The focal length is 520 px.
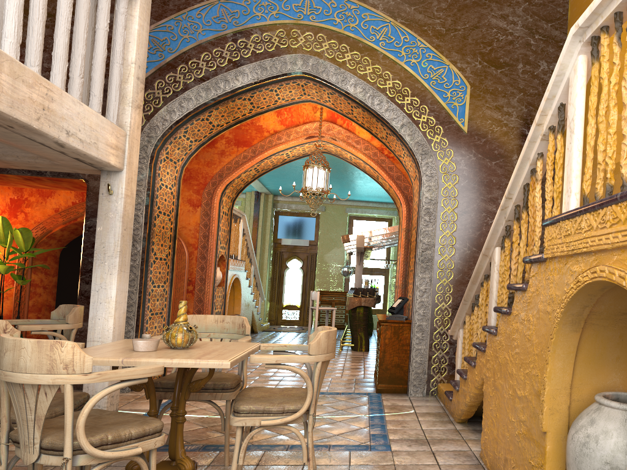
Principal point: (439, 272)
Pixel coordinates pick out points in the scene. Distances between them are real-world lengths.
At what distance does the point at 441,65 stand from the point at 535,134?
429 cm

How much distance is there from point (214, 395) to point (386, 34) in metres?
5.49

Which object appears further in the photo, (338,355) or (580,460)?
(338,355)

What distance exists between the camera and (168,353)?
3.43 metres

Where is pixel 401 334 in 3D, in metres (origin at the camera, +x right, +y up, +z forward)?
(-0.51, -0.88, 7.41)

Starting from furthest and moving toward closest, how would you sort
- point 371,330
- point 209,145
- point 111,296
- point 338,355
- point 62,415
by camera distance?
point 371,330
point 338,355
point 209,145
point 111,296
point 62,415

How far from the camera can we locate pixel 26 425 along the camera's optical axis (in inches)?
103

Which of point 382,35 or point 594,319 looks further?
point 382,35

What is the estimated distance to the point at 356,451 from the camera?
15.5ft

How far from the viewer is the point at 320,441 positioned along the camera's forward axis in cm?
498

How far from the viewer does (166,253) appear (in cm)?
761

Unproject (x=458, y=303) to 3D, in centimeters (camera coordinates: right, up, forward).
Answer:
(29, -45, 746)

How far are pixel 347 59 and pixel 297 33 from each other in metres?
0.76

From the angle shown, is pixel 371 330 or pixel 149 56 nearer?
pixel 149 56

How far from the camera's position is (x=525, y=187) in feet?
13.5

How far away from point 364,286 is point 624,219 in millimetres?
12984

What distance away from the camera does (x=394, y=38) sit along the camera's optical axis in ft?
24.2

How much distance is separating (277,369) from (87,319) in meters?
3.01

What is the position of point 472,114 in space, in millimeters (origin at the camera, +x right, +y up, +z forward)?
(440, 2292, 7550)

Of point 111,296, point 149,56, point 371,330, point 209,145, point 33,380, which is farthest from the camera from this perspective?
point 371,330

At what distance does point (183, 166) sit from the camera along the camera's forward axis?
26.1 feet

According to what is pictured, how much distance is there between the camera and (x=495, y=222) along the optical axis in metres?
4.62

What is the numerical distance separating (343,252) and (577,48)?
15489mm
